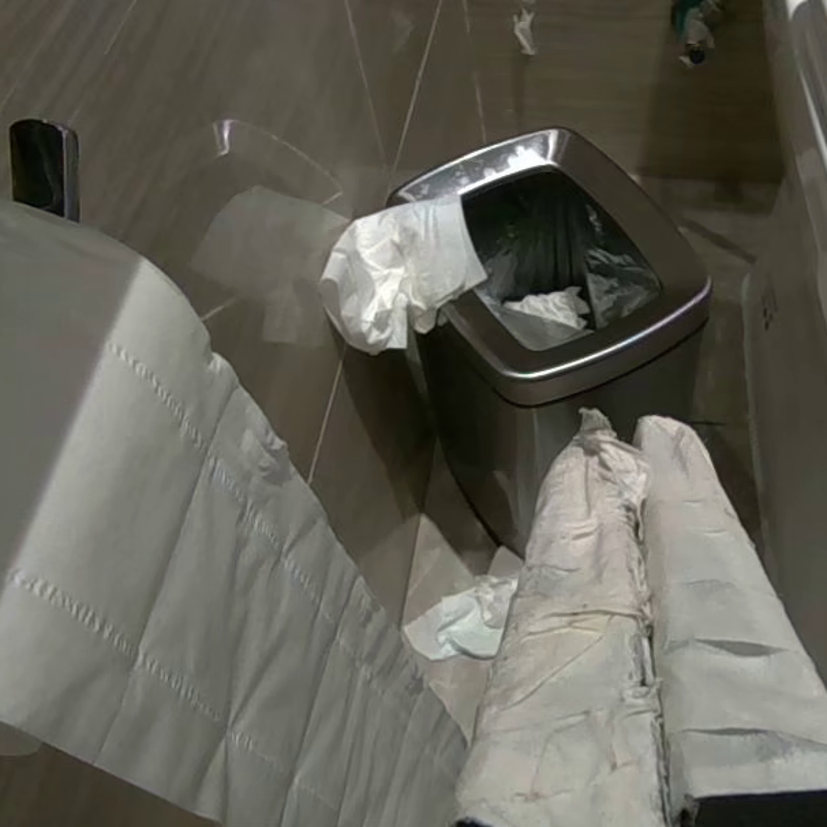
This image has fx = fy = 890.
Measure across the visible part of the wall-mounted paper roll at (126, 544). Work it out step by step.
True size ≈ 9.8 cm
Endpoints: (60, 748), (200, 322)
Size in pixels = √((200 - 60)² + (748 - 322)²) = 448 px
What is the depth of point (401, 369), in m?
0.763
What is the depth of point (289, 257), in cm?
50.5
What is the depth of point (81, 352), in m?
0.178
